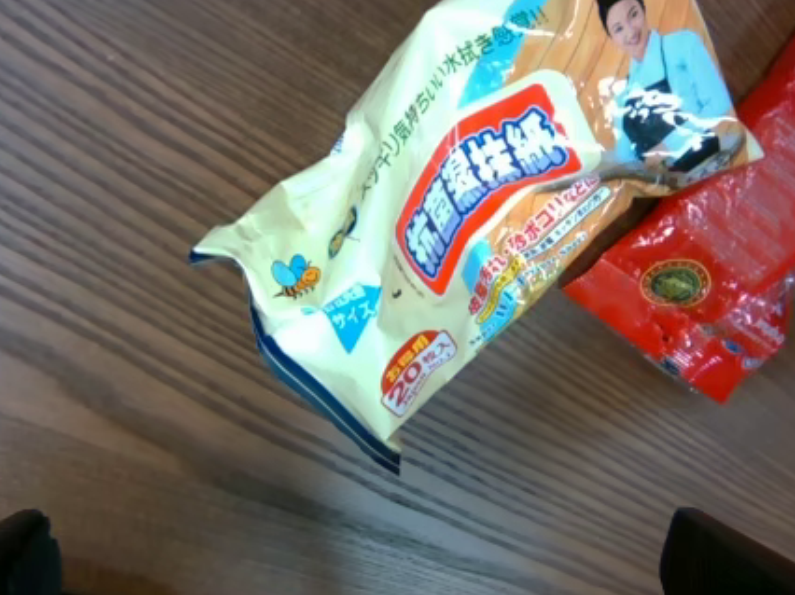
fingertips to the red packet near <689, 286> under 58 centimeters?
yes
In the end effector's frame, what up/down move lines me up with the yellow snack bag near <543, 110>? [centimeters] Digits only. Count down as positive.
-4.8
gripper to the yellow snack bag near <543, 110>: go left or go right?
right
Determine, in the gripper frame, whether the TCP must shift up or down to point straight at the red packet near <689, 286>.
down
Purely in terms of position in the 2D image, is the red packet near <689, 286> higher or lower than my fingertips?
higher
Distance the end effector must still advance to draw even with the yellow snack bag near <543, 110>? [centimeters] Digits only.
15.2
